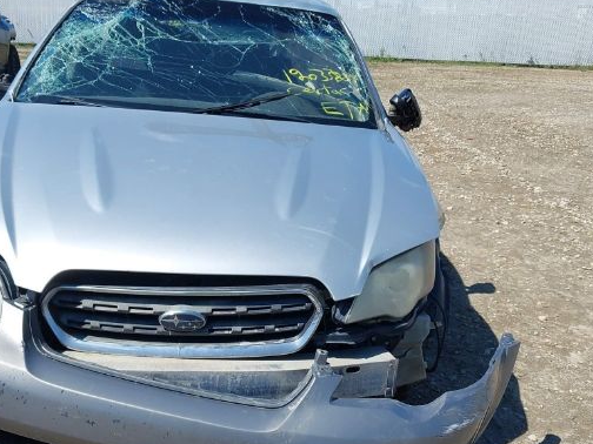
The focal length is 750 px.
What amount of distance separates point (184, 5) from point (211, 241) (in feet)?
7.34

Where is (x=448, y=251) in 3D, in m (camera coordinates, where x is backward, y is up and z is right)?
(-5.37, -0.22, 1.07)

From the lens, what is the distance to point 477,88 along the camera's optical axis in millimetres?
16257

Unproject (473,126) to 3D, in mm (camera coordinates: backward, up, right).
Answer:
(-10917, 1351, 2500)

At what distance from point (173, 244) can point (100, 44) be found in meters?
1.88

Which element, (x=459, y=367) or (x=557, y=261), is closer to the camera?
(x=459, y=367)

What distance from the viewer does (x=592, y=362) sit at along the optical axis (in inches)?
154

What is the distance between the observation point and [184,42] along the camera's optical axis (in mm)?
3728

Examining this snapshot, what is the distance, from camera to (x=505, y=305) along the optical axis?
452 centimetres

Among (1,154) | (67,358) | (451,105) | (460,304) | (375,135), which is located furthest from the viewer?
(451,105)

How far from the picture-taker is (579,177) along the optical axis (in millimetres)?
8043

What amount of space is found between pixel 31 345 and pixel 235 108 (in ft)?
5.27

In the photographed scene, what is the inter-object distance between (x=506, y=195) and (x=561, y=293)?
2391mm

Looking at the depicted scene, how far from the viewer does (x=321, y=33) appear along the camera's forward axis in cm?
406

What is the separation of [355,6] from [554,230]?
60.7 feet

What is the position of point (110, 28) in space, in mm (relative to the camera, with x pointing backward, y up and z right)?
(-3772, 979, -946)

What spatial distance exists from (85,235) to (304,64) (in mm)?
1930

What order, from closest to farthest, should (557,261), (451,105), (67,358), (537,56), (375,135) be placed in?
(67,358), (375,135), (557,261), (451,105), (537,56)

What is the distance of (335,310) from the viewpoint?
7.28ft

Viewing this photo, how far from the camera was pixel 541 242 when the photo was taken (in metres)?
5.76

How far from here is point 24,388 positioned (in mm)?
1955

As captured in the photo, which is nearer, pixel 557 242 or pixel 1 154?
pixel 1 154

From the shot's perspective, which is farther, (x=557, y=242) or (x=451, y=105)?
(x=451, y=105)
